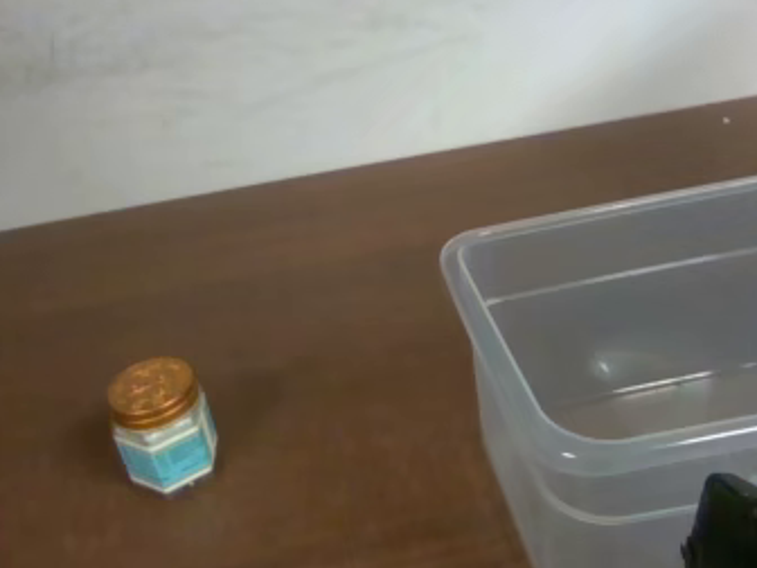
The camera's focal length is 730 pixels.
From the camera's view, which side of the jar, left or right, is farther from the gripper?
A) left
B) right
A) left
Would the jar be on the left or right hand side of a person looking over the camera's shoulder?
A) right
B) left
B) left
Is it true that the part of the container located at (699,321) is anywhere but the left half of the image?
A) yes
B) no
A) yes
